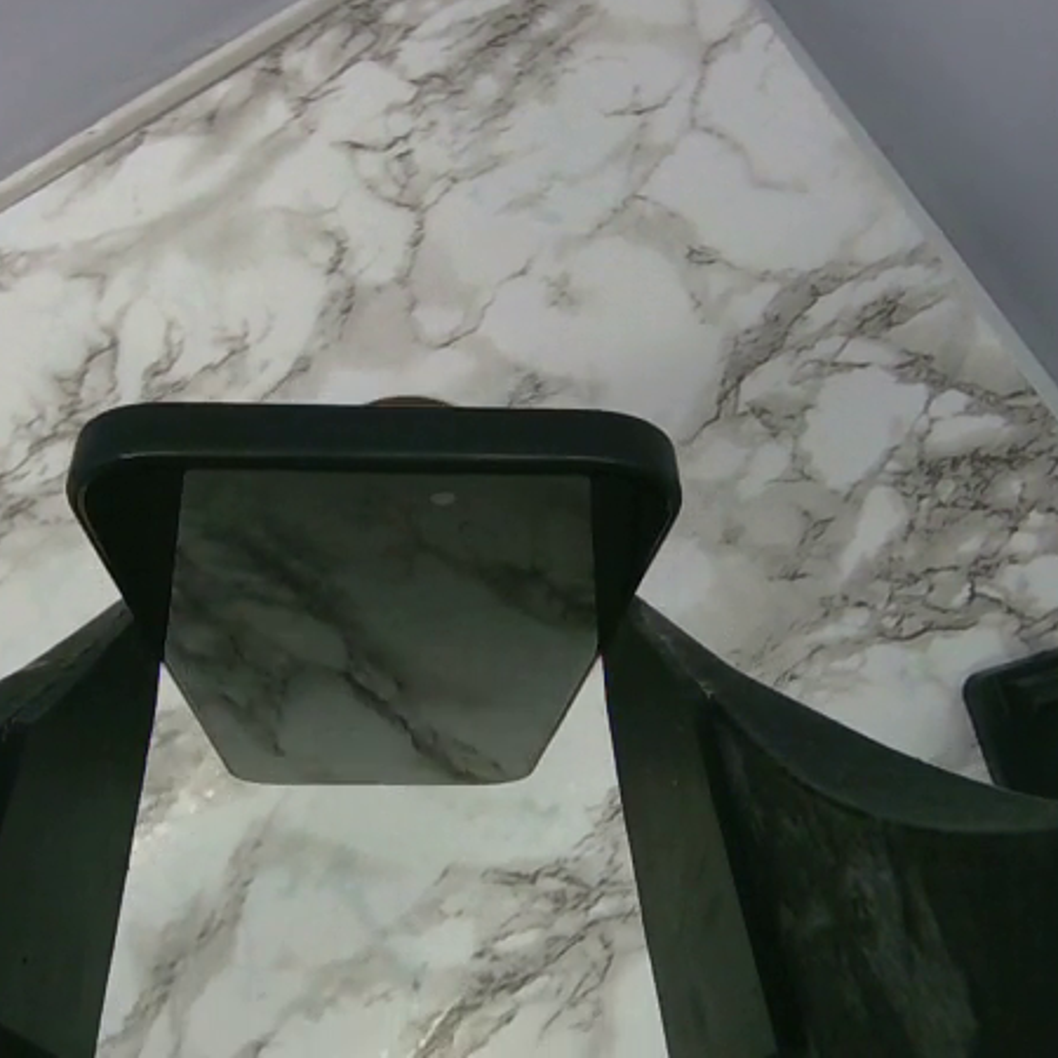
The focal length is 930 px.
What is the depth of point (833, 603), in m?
0.368
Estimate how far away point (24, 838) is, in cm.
9.5
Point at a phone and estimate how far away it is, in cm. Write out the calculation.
Pixel: (377, 593)
Opposite edges: (123, 593), (633, 593)
Size in the image = 633 - 123 = 510 px
Actual size ~ 7.2 cm
Distance from the camera = focal length * actual size / size in the image = 930 * 7.2 / 510 = 13.1 cm
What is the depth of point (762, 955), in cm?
8.0
